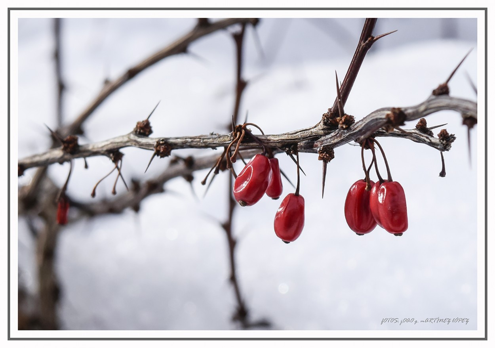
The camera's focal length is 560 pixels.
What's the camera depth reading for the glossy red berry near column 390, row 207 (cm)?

10.3cm.

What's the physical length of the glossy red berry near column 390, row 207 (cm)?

1.0cm.

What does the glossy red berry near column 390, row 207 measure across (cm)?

0.6cm.

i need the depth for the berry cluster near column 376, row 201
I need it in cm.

10.5cm.

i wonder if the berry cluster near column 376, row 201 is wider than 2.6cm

No.

